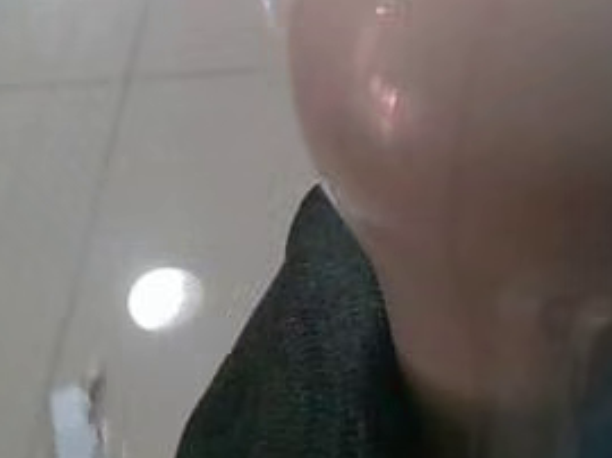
the depth at the spot at pixel (103,298)? A rough figure will do. Answer in a sentence. I'd say 95 cm.
Find the distance between the small white scrap at (73,420) and the camera. A rough figure will do. Tell me briefly. Somewhere near 88 cm.
Is the spot at pixel (143,150) nearer than 73 cm to the camera or not? (yes/no) No
Determine whether the spot at pixel (37,232) is located at a distance greater than 300 cm from the camera. (yes/no) No
